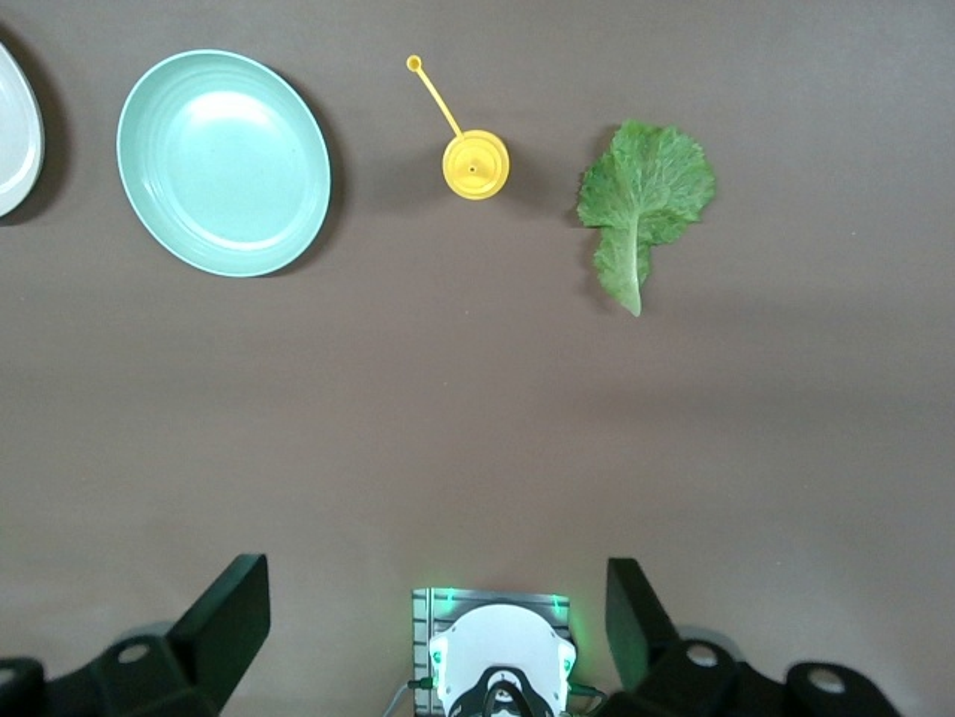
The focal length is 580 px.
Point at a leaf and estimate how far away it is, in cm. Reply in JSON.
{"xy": [651, 185], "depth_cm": 52.8}
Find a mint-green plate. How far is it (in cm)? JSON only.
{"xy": [220, 145], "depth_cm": 54.6}
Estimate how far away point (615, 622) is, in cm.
13.9
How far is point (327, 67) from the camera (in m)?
0.521
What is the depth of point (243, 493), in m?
0.689
